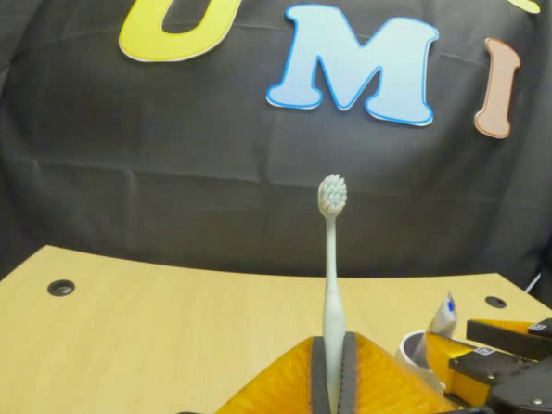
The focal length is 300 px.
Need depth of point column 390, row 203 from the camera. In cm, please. That's 72.9 cm.
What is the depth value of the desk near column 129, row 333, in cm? Maybe 39.0 cm.
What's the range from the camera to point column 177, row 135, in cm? About 67.7 cm from the camera.
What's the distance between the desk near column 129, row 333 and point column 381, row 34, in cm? It comes to 91.4 cm.
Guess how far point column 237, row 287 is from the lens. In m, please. Maybe 0.586 m.
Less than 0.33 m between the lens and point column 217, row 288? No
